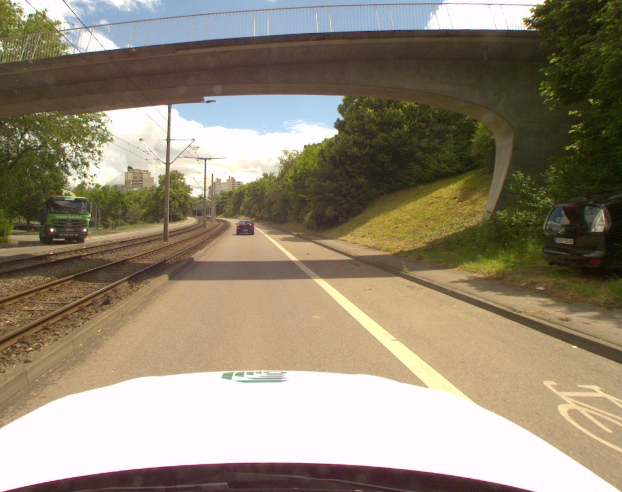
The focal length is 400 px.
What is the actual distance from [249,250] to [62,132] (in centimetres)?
1629

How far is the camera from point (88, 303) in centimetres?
745

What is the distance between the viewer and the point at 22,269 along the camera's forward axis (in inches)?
427

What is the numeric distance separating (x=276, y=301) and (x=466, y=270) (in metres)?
5.83

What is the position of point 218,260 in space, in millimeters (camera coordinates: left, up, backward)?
(3641, -568, -15314)

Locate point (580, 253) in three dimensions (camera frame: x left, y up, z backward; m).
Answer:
(-5.24, -0.10, -8.99)

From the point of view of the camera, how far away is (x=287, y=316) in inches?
262

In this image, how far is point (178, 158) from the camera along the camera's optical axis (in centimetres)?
2700

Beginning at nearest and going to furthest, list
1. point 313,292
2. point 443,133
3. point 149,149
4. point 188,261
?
1. point 313,292
2. point 188,261
3. point 149,149
4. point 443,133

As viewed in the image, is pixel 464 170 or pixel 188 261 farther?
pixel 464 170

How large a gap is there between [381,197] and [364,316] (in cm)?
2659

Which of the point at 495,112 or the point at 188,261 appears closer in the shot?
the point at 188,261

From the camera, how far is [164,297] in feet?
25.9

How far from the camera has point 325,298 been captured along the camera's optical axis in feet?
26.9

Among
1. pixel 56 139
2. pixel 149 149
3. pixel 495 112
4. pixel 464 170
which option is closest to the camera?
pixel 495 112

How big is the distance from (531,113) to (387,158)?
14128 mm

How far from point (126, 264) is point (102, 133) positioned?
55.6 ft

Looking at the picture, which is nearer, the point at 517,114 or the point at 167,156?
the point at 517,114

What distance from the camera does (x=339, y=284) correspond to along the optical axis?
392 inches

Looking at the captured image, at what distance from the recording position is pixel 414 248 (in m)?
17.2

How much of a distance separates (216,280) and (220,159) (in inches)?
1939

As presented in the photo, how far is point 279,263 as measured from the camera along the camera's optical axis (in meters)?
14.7

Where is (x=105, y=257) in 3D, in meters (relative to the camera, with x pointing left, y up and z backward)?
(8.58, -0.49, -15.68)
